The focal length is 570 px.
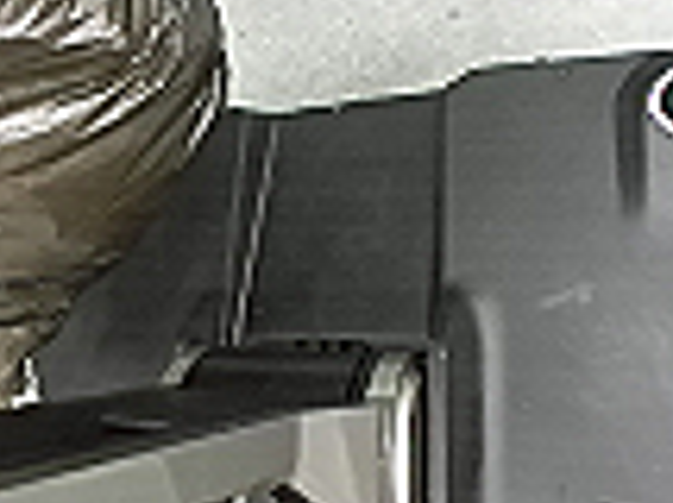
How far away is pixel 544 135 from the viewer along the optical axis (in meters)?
0.421

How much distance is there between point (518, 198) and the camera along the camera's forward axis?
417mm

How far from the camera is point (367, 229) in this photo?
0.490m

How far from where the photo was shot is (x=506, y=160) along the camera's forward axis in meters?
0.426

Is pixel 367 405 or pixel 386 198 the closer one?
pixel 367 405

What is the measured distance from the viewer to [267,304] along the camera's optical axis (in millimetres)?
498

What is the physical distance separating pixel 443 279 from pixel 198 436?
260 millimetres

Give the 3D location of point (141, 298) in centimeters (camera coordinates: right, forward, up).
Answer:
(-18.0, 52.5, -4.4)

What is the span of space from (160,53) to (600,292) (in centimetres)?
31.5

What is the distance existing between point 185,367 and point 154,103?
18.8 cm

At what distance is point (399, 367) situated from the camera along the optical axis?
13.97 inches

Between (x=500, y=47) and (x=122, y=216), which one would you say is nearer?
(x=122, y=216)

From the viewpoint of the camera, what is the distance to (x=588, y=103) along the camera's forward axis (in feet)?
1.363

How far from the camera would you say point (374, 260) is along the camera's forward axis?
18.82 inches

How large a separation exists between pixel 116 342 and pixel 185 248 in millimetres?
105

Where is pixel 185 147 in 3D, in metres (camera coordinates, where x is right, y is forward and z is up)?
(-0.099, 0.373, 0.068)

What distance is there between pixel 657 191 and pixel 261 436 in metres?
0.314

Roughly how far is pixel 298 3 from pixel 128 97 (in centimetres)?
61.2

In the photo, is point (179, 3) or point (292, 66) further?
point (292, 66)

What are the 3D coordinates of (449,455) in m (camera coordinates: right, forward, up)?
(0.075, 0.374, -0.136)

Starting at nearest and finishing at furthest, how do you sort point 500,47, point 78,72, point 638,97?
point 78,72
point 638,97
point 500,47

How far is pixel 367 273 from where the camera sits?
1.565ft

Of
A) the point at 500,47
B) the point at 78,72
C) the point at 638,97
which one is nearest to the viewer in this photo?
the point at 78,72
